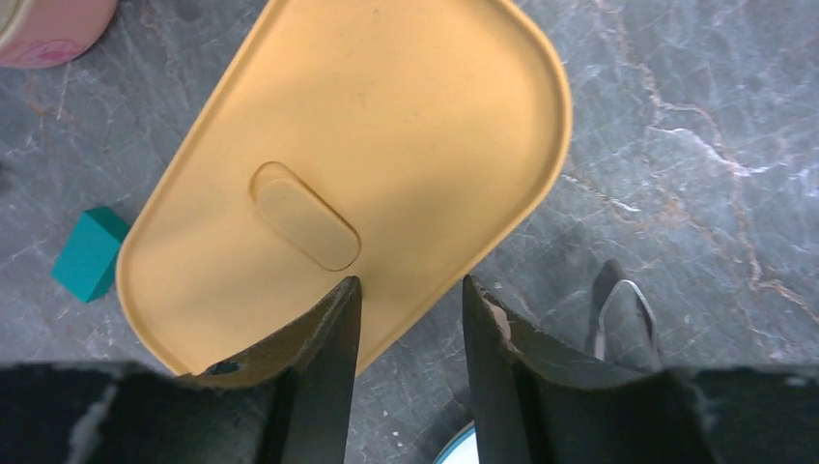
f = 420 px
**Question:** The smooth tan oval lid @ (371, 155) — depth?
**Answer:** approximately 137 millimeters

**Question:** Lateral offset direction of the smooth tan oval lid @ (371, 155) relative to the TCP: left or right?
**Answer:** left

**Question:** To get my fingers lined up with the teal block, which way and how far do I move sideways?
**Answer:** 171 millimeters to the left

